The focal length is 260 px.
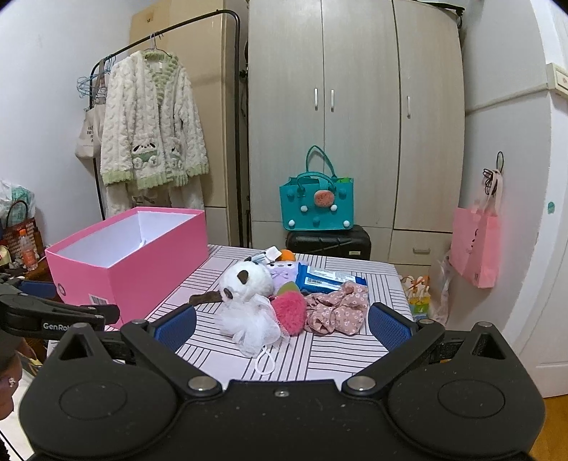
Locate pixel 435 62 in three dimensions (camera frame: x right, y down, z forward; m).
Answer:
(0.717, -0.815, 0.942)

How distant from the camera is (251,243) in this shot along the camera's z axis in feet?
4.514

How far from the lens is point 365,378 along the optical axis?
0.183 ft

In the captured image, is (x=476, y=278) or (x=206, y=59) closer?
(x=476, y=278)

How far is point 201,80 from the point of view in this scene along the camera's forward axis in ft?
4.075

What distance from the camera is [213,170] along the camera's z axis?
4.595 ft

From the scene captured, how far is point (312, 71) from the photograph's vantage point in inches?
41.90

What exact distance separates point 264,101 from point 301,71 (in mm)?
226

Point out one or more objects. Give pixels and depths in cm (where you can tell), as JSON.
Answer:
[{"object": "floral scrunchie", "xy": [337, 307], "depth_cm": 35.8}, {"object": "white panda plush", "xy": [246, 281], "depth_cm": 37.7}, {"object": "open pink box", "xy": [141, 263], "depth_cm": 36.1}, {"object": "rack", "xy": [237, 134]}, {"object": "teal bag", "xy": [316, 203], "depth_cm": 105.8}, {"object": "white mesh puff", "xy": [251, 322]}]

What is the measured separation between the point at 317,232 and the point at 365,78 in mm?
741

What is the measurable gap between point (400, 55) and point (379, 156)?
0.526 meters

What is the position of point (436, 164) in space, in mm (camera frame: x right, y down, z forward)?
(723, -322, 1106)

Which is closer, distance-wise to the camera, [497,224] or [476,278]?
[497,224]

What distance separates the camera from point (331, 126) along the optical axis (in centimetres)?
113.8

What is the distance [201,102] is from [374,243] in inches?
45.91

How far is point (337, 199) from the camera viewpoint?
1.066 meters

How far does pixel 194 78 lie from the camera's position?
48.98 inches

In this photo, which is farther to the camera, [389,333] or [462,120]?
[462,120]
